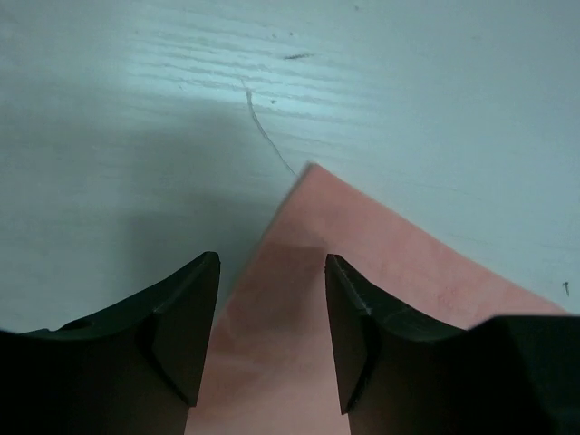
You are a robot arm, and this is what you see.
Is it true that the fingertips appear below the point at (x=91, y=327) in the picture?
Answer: no
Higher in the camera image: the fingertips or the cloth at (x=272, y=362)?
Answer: the fingertips
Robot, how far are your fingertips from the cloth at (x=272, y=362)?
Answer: approx 6.3 cm
